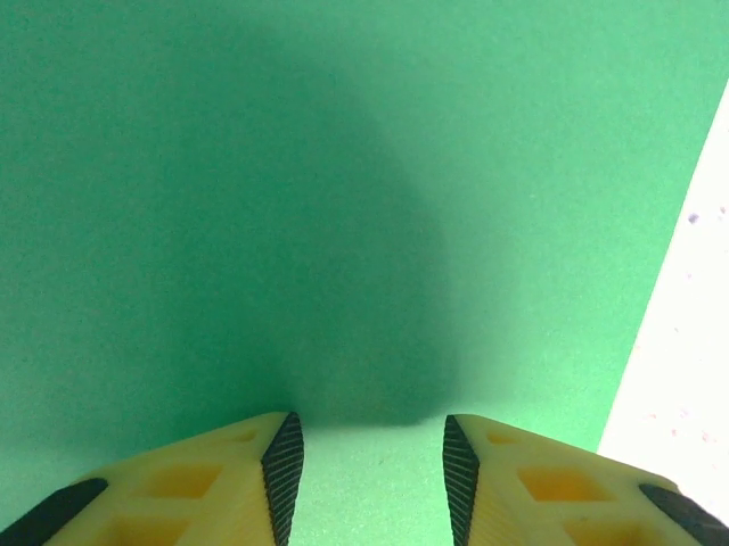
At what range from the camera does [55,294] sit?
8.1 centimetres

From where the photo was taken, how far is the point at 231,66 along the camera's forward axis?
8.0 centimetres

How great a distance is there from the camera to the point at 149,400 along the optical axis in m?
0.09

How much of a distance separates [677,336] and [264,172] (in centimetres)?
10.8

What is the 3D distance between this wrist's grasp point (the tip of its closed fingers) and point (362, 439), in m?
0.006

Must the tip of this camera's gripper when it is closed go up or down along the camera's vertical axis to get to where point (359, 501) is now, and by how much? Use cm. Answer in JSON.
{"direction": "down", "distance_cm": 1.8}

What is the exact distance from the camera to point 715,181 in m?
0.11

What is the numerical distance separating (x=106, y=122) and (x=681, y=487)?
0.16 meters

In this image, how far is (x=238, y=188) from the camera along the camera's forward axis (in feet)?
0.27

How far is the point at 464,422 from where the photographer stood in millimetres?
82

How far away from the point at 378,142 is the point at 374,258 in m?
0.02

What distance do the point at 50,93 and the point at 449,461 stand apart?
9.9cm

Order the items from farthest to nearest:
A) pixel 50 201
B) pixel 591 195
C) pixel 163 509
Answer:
pixel 591 195 → pixel 50 201 → pixel 163 509

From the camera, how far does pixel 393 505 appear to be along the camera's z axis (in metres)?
0.10

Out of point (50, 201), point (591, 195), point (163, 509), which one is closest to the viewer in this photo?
point (163, 509)

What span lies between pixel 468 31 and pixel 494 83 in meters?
0.01

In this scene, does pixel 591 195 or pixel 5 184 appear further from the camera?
pixel 591 195

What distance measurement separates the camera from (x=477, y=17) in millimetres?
85

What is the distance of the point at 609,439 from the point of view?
0.11 meters

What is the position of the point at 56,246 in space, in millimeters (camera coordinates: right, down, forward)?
(-56, -5, 80)

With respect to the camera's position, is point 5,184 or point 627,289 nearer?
point 5,184

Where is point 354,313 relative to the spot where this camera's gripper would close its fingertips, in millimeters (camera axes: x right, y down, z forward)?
(-3, -26, -1)

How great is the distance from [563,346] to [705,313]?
0.137 ft

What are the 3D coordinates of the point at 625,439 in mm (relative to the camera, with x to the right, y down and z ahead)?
(68, 43, 113)

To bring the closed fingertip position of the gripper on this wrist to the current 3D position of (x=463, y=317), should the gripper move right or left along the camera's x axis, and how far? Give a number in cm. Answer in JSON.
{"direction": "right", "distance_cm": 2.0}

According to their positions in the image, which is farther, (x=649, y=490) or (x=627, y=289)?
(x=627, y=289)

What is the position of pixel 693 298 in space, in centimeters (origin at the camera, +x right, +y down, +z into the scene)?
(8.3, 0.7, 11.0)
